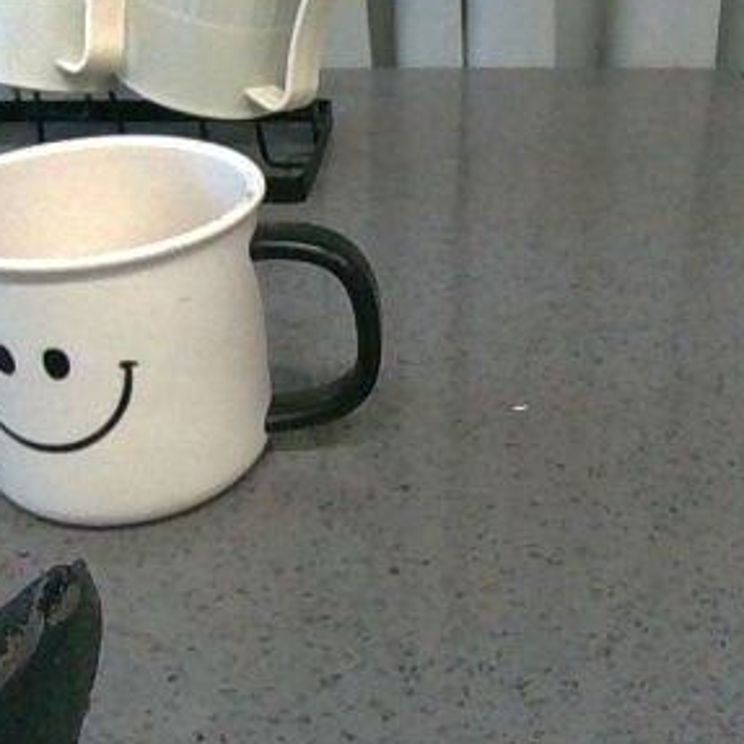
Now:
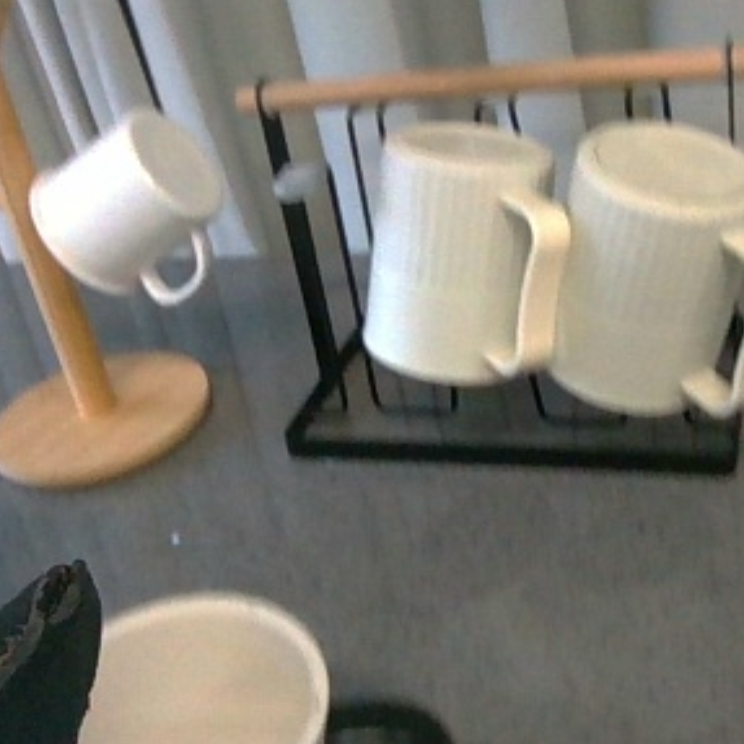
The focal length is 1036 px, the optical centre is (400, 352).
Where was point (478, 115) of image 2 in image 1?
out of view
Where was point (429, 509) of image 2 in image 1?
hidden
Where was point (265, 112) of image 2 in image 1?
out of view
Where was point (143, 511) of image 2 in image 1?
out of view
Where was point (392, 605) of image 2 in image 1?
out of view
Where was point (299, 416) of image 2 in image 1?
out of view
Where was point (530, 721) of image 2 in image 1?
hidden
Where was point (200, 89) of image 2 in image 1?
out of view
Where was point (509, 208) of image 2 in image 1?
out of view
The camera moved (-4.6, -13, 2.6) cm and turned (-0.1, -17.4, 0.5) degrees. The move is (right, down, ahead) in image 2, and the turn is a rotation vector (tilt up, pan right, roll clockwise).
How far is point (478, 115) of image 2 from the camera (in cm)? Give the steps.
In image 1: out of view, so can't triangulate
Estimated depth ≈ 49.9 cm
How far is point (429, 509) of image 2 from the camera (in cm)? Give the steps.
In image 1: hidden, so can't triangulate
Estimated depth ≈ 48.5 cm
